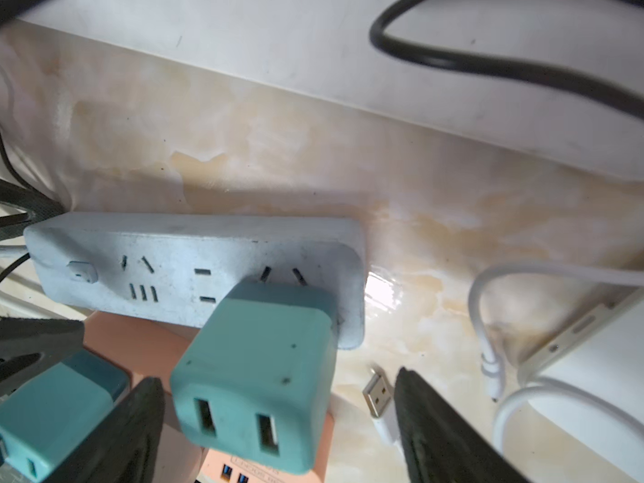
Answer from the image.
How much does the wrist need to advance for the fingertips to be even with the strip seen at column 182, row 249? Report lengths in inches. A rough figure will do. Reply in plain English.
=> Looking down the gripper's axis, the fingertips are behind the strip seen at column 182, row 249 by 2 inches.
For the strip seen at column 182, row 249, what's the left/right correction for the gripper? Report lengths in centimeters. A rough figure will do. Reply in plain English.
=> The lateral shift required before the jaws line up with the strip seen at column 182, row 249 is 4 centimeters to the left.
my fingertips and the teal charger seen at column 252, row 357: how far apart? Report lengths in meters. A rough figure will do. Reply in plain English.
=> The gap from the gripper tips to the teal charger seen at column 252, row 357 is around 0.02 meters.
